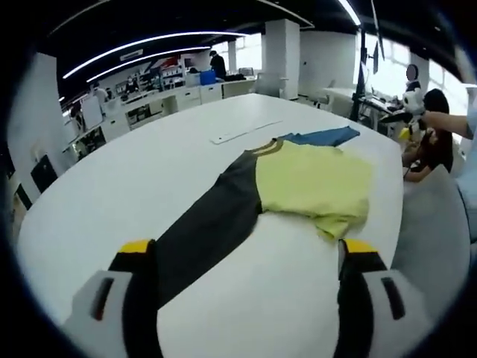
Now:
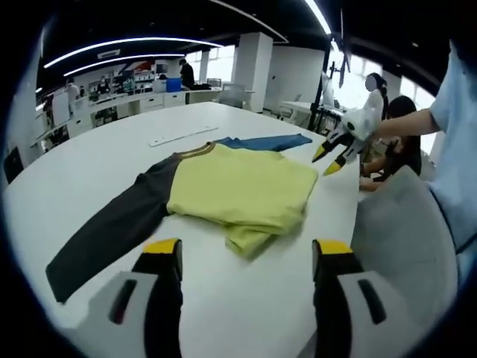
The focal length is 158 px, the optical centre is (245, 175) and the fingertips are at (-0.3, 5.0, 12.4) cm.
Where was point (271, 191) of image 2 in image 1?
[342, 185]
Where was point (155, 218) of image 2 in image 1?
[251, 217]
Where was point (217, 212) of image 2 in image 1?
[310, 206]
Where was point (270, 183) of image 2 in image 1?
[339, 177]
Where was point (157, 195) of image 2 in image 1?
[245, 194]
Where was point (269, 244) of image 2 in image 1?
[346, 231]
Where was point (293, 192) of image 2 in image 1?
[359, 185]
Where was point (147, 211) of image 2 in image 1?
[239, 211]
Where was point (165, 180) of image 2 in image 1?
[248, 179]
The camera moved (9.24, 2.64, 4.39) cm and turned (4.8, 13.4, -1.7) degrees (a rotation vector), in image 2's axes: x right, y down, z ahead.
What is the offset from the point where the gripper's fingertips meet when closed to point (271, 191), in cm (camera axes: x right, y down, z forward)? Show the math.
Same point in image 1: (342, 185)
Lens distortion: too large to triangulate
Depth by eye ≈ 30.9 cm
Right of the camera ≈ 5.3 cm
Down from the camera ≈ 3.2 cm
From the fingertips = (right, down, depth) - fingertips = (5.3, 3.2, 30.9) - (-0.3, 5.0, 12.4) = (5.6, -1.8, 18.5) cm
Between the fingers? no
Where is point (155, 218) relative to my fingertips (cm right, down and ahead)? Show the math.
Same point in image 1: (251, 217)
Lens distortion: too large to triangulate
Depth by eye ≈ 21.7 cm
Right of the camera ≈ -14.5 cm
Down from the camera ≈ 7.0 cm
From the fingertips = (right, down, depth) - fingertips = (-14.5, 7.0, 21.7) - (-0.3, 5.0, 12.4) = (-14.2, 2.0, 9.3) cm
Between the fingers? no
